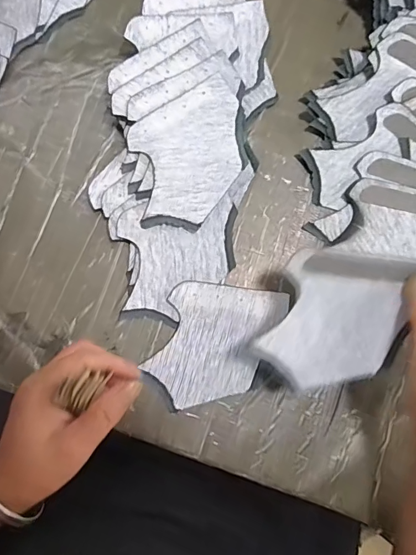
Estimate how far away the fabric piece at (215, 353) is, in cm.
37.2
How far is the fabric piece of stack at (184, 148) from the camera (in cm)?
38.3
